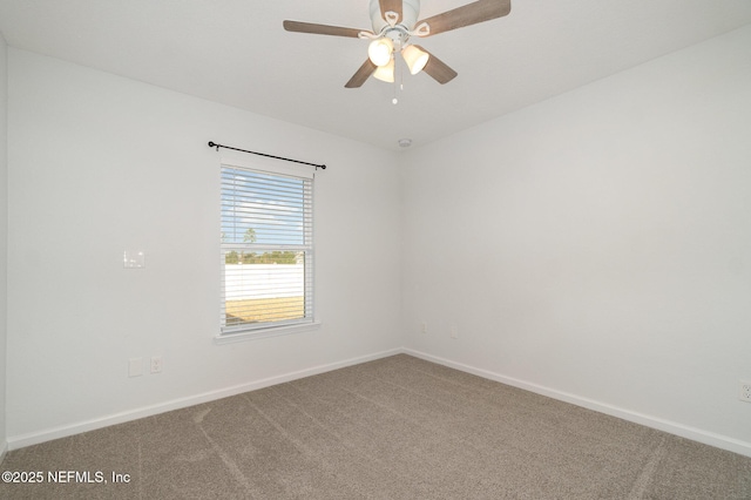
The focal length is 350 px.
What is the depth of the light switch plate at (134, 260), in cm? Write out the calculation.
Opposite edges: (122, 259), (145, 259)
Physical size ≈ 16.9 cm
Apparent size = 145 − 122 = 23 px
Distance from the camera = focal length × physical size ÷ apparent size = 350 × 16.9 ÷ 23 = 257.2 cm
